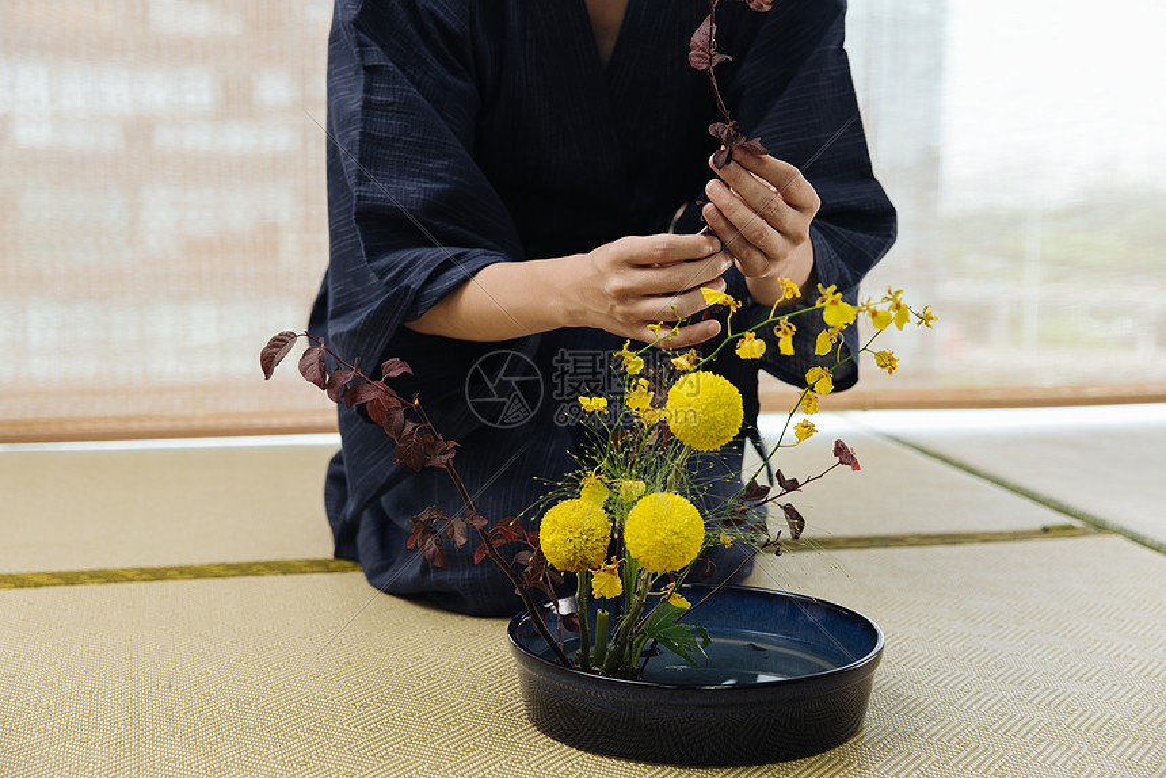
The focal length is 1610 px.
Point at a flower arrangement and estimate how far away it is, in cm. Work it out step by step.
Location: (624, 481)
Endpoints: (412, 530), (933, 319)
Apparent size = sqrt((933 - 412)^2 + (530 - 319)^2) = 562 px
True size ≈ 45.0 cm
Depth = focal length * true size / apparent size = 1610 * 45.0 / 562 = 128.9 cm
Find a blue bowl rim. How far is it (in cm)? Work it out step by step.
Location: (720, 687)
Endpoints: (511, 649), (883, 644)
Apparent size = sqrt((883 - 511)^2 + (649 - 644)^2) = 372 px
True size ≈ 29.7 cm
Depth = focal length * true size / apparent size = 1610 * 29.7 / 372 = 128.5 cm
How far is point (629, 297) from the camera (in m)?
1.40
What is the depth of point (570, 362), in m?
1.84
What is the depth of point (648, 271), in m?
1.38
